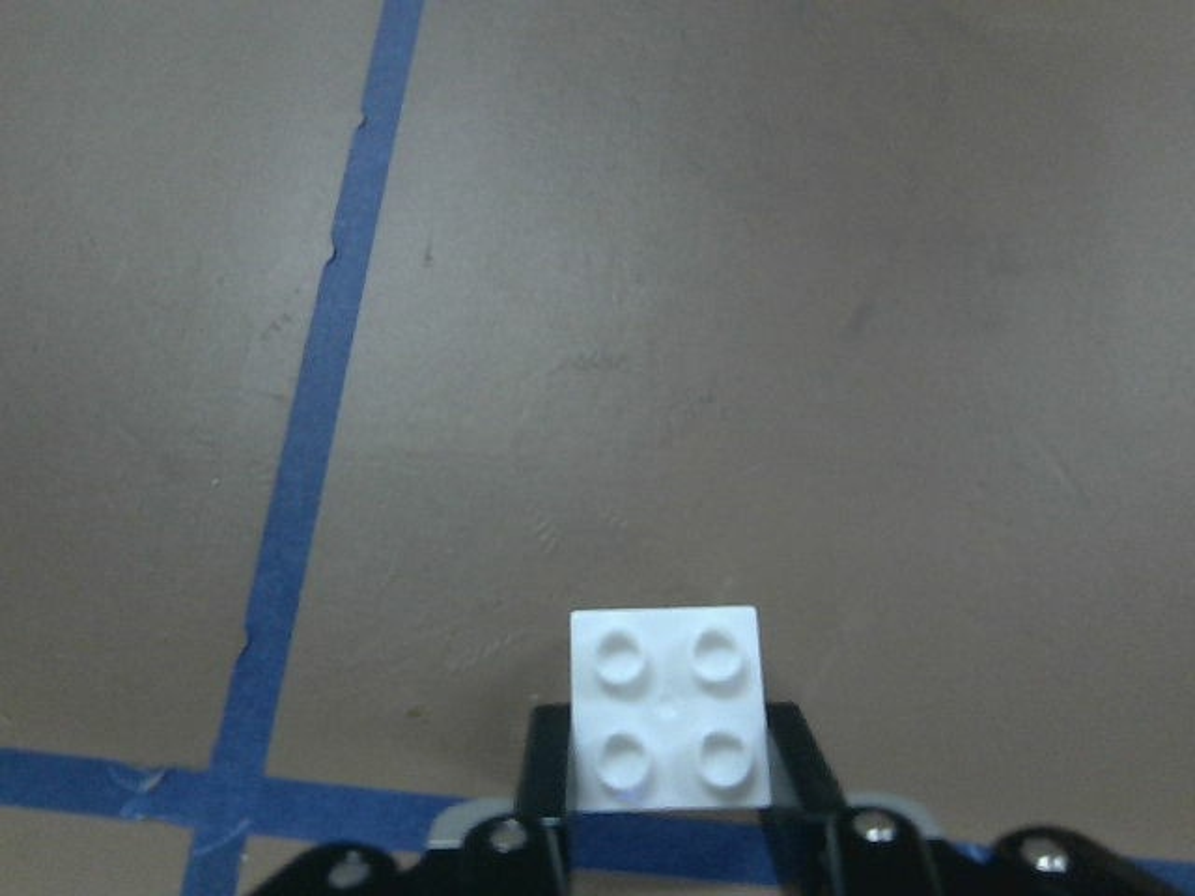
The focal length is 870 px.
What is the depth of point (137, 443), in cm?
18.1
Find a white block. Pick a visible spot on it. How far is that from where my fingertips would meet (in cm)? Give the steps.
Where the fingertips would meet: at (665, 760), depth ≈ 16.0 cm
White block: at (669, 727), depth ≈ 14.1 cm
Ahead = object depth - fingertip depth = 14.1 - 16.0 = -1.9 cm
Right of the fingertips ≈ -0.1 cm
Down from the fingertips ≈ -1.2 cm
Straight-line distance = √(ahead² + right² + down²) = √((-1.9)² + (-0.1)² + (-1.2)²) = 2.2 cm
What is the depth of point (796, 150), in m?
0.20
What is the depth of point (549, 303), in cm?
19.1
